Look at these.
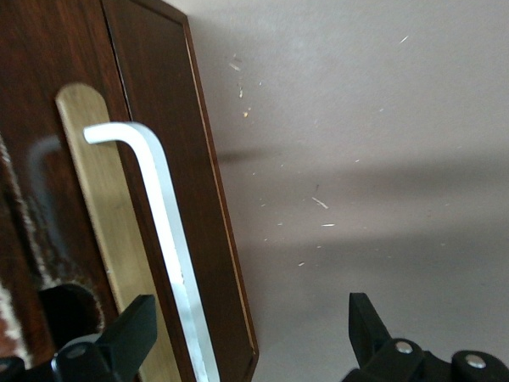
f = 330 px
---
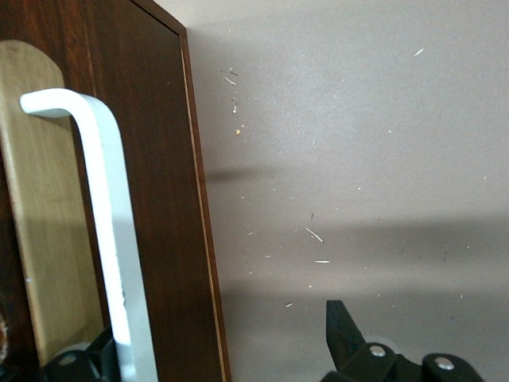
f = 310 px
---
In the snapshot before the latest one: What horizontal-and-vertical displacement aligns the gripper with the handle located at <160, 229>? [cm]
left by 4.4, up by 4.0
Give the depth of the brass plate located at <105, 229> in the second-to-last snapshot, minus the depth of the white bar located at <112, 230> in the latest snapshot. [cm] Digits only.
4.7
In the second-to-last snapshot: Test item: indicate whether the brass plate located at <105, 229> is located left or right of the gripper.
left
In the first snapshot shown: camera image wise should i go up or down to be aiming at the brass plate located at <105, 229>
up
